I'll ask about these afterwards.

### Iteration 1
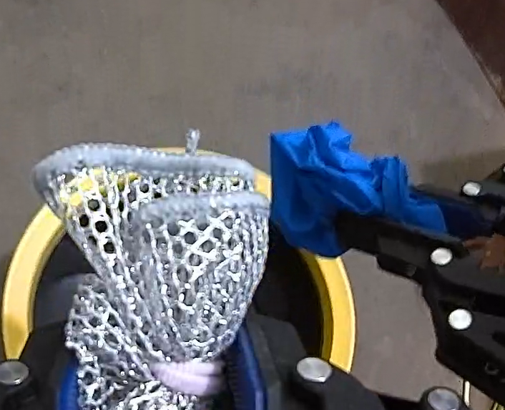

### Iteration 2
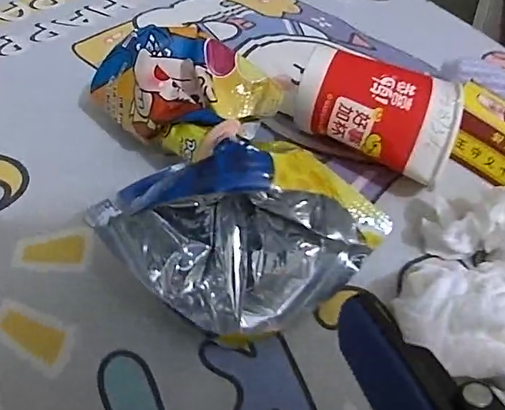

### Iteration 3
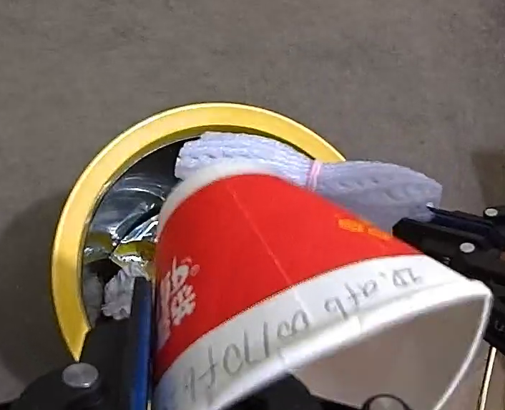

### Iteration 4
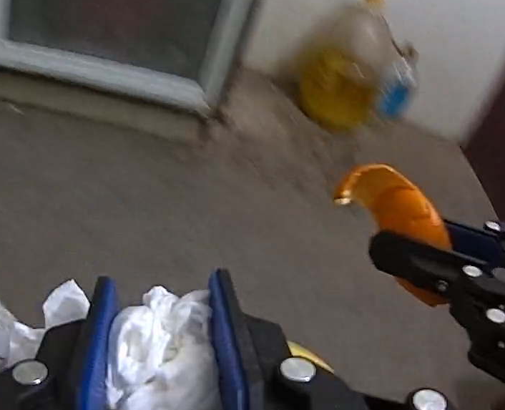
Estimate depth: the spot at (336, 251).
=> ~1103 millimetres
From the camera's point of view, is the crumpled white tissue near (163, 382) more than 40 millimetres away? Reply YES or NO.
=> YES
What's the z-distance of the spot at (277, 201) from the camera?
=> ~1154 millimetres
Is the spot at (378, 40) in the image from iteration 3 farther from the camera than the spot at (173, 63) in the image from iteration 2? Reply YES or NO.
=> YES
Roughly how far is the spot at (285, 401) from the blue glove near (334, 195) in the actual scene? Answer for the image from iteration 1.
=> ~108 millimetres
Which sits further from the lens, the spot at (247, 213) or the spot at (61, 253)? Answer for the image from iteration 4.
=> The spot at (247, 213)
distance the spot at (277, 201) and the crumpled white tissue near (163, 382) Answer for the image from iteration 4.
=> ~1065 millimetres
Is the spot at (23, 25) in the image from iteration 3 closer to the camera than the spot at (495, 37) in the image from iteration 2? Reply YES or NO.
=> YES
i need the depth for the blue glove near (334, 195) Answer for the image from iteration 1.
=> ~174 millimetres
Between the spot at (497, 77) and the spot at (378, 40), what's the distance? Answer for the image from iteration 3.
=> ~387 millimetres
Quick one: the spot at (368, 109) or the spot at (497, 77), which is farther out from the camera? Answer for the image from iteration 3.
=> The spot at (497, 77)
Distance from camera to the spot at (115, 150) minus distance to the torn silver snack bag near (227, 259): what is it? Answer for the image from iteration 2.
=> ~76 millimetres
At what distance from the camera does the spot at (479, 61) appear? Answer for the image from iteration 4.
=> ~1630 millimetres
